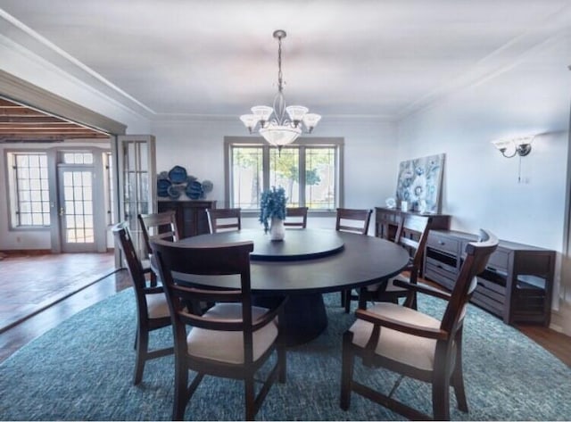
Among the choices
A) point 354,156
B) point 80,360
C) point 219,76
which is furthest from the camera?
point 354,156

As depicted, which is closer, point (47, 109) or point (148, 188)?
point (47, 109)

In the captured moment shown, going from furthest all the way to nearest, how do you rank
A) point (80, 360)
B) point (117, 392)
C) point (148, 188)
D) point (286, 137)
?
point (148, 188) > point (286, 137) > point (80, 360) > point (117, 392)

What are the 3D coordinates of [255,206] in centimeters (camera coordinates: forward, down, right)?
(550, -9, -58)

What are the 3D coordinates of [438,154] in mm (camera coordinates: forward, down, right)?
(4105, -809, 2203)

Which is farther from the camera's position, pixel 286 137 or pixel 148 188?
pixel 148 188

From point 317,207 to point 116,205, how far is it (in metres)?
3.38

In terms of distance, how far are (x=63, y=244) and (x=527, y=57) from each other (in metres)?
7.87

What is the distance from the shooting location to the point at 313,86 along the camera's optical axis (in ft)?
11.8

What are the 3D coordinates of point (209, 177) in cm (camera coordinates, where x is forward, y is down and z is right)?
(535, -64, -143)

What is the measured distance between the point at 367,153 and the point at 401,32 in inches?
123

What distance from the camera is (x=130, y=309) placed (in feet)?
9.61

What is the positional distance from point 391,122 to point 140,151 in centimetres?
437

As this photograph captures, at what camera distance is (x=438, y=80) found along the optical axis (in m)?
3.44

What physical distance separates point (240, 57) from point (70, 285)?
11.8ft

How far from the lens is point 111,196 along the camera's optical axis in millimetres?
5953

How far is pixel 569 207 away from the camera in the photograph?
2373 millimetres

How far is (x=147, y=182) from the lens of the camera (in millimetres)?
4305

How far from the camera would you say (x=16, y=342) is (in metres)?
2.35

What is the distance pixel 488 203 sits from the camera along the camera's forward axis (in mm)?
3223

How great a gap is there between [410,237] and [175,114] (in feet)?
14.4

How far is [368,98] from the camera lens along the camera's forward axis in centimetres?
409

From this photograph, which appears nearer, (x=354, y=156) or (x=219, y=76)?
(x=219, y=76)
